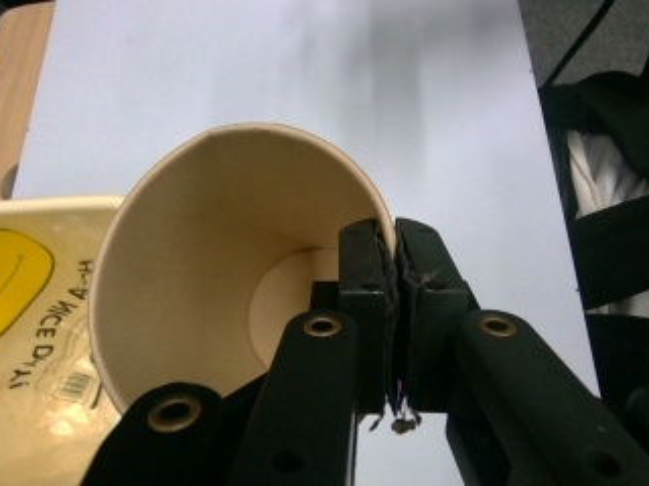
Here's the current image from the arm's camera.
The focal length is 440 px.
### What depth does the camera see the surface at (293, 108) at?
41.6 centimeters.

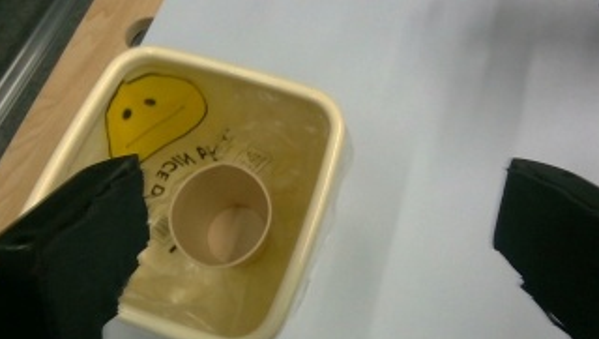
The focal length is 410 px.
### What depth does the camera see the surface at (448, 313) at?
34.1 centimeters.

